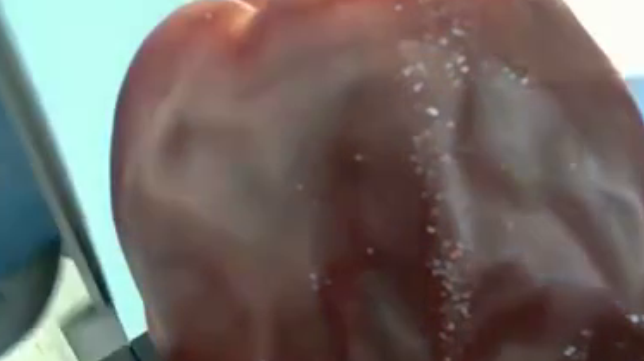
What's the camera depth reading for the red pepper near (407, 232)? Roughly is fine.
6 cm
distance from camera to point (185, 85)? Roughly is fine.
7 cm
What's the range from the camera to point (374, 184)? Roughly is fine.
6 cm
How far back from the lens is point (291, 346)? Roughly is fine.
6 cm
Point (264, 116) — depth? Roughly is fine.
6 cm
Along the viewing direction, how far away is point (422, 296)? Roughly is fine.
6 cm
